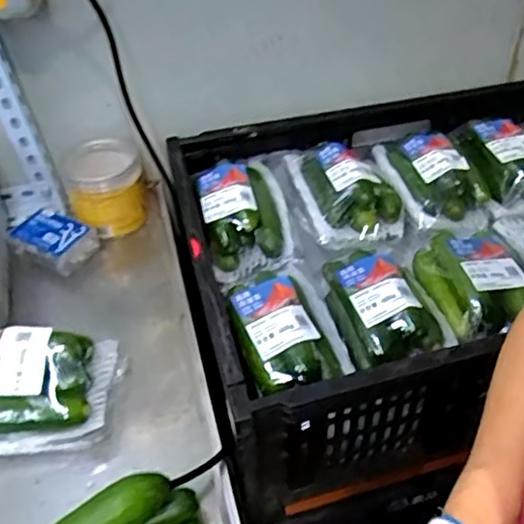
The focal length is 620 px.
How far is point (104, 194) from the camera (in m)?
0.680
